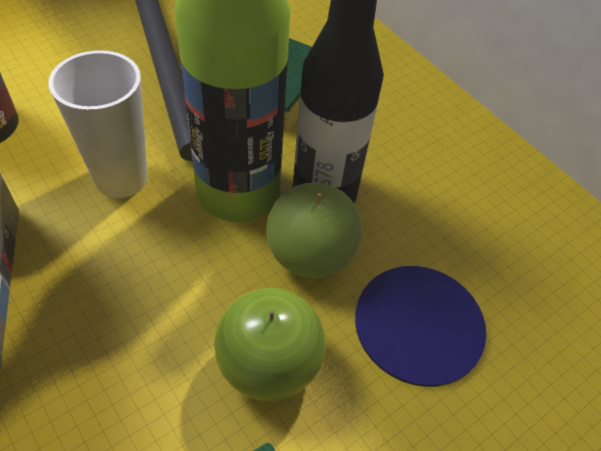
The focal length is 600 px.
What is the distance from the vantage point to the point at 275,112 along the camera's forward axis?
0.441m

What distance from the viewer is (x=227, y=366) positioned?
39.5 centimetres

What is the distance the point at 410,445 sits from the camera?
42.0cm

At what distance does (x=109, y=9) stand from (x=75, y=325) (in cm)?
40.2

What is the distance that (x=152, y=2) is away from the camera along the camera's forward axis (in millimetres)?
663

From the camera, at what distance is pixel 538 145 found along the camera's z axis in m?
0.599

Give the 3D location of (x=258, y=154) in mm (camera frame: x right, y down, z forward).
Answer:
(-32, -55, 463)

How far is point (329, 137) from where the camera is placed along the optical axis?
45.6 centimetres

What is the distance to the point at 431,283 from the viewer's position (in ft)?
1.625

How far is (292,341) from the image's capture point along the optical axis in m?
0.388

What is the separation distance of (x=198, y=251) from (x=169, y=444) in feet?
0.518

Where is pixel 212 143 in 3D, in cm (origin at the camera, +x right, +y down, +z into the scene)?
(-6.6, -6.1, 45.1)

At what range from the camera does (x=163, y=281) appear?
485mm

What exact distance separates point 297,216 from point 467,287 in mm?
161

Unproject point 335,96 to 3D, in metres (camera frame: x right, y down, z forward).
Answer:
(0.025, -0.091, 0.424)

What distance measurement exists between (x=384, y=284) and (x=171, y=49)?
1.095ft
